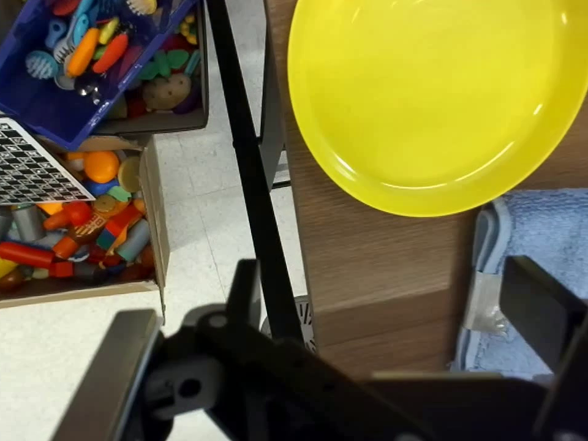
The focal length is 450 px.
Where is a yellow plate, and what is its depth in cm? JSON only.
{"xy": [440, 83], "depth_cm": 26.1}
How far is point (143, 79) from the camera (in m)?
0.720
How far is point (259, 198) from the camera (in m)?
0.503
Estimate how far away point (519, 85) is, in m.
0.270
